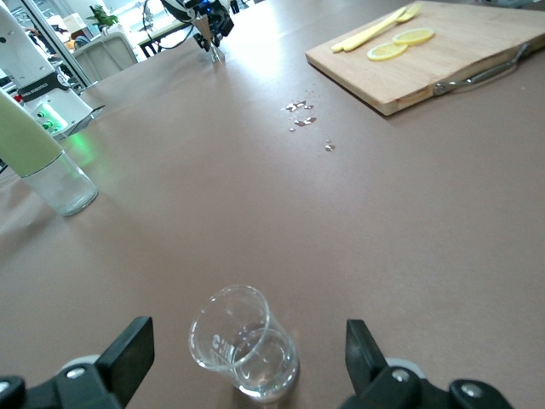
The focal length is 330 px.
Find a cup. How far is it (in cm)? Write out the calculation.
Position in the image: (239, 341)
Endpoints: (200, 309), (297, 372)
Size in the image = √((297 - 200)² + (372 - 309)²) = 116 px
Physical size ≈ 8.1 cm
Depth = focal length · physical size / size in the image = 330 · 8.1 / 116 = 23.0 cm
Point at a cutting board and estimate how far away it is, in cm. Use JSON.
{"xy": [478, 37], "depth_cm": 41.6}
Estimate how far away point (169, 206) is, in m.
0.422
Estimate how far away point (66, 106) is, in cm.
94.8
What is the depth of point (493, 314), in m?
0.189
